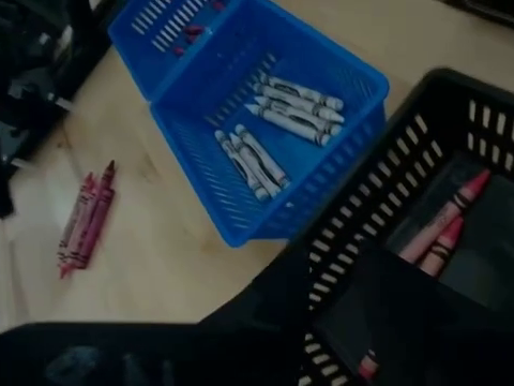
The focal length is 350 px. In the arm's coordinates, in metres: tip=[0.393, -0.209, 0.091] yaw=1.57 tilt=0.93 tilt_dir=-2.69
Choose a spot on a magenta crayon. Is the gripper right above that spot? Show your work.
Magenta crayon: pixel (435, 261)
Going straight down, the gripper lands at: (413, 297)
Gap right in the image ≈ 0.015 m
Gap up in the image ≈ 0.015 m
Image right, in the arm's axes = (cos(yaw), sin(yaw)) = (cos(1.57), sin(1.57)) = (0.001, 1.000)
Image up, in the arm's axes = (-sin(yaw), cos(yaw)) = (-1.000, 0.001)
Move = gap right × image right + gap up × image up = 0.015 × (0.001, 1.000) + 0.015 × (-1.000, 0.001) = (-0.015, 0.015) m
New position = tip + move = (0.393, -0.209) + (-0.015, 0.015) = (0.378, -0.194) m
Distance to move = √((-0.015)² + 0.015²) = 0.021 m
Lined up (within 0.02 m)? 0.021 ≥ 0.02, so no
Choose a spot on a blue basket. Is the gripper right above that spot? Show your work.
Blue basket: pixel (263, 41)
Going straight down, the gripper lands at: (413, 297)
Gap right in the image ≈ -0.076 m
Gap up in the image ≈ 0.192 m
Image right, in the arm's axes = (cos(yaw), sin(yaw)) = (cos(1.57), sin(1.57)) = (0.001, 1.000)
Image up, in the arm's axes = (-sin(yaw), cos(yaw)) = (-1.000, 0.001)
Move = gap right × image right + gap up × image up = -0.076 × (0.001, 1.000) + 0.192 × (-1.000, 0.001) = (-0.192, -0.076) m
New position = tip + move = (0.393, -0.209) + (-0.192, -0.076) = (0.201, -0.285) m
Distance to move = √((-0.192)² + (-0.076)²) = 0.206 m
Lined up (within 0.02 m)? 0.206 ≥ 0.02, so no
